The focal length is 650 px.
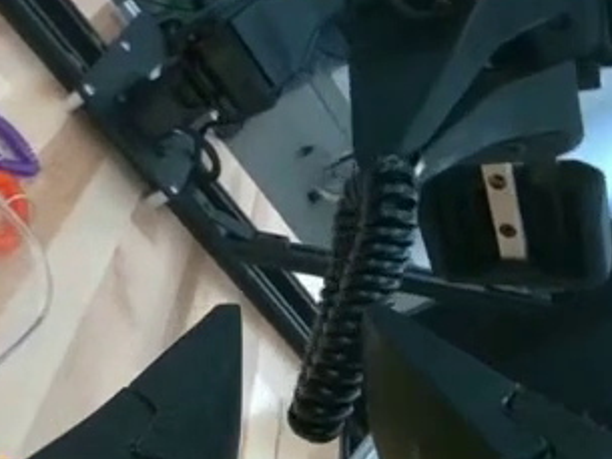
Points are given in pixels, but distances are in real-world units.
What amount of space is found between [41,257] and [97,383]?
0.290 ft

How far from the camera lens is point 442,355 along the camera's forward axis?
87 millimetres

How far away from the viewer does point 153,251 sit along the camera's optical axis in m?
0.518

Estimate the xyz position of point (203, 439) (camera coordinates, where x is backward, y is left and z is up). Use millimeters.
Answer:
(-65, 10, -21)

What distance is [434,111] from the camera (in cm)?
15.6

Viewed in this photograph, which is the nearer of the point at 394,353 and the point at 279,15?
the point at 394,353

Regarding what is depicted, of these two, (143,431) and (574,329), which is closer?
(143,431)

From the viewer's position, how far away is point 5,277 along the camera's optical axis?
1.211 feet

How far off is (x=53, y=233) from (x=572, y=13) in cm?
34.6

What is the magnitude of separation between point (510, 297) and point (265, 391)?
24.4 cm

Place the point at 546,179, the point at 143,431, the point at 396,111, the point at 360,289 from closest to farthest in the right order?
the point at 143,431 < the point at 360,289 < the point at 396,111 < the point at 546,179

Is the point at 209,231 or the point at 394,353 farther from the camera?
the point at 209,231

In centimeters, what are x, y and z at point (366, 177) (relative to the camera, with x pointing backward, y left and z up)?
(-13.8, -1.2, 1.1)

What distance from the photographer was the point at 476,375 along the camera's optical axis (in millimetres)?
81

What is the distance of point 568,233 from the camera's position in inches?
8.74

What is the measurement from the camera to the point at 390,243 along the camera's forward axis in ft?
0.434

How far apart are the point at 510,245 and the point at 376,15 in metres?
0.100

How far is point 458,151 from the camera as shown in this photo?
0.170 m

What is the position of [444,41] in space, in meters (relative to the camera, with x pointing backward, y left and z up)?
(-0.164, -0.034, 0.047)

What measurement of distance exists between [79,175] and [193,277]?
0.136 metres

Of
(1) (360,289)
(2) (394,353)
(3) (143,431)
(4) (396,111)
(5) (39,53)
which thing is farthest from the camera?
(5) (39,53)

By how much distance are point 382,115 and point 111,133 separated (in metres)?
0.407

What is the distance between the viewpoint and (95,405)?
1.274 feet
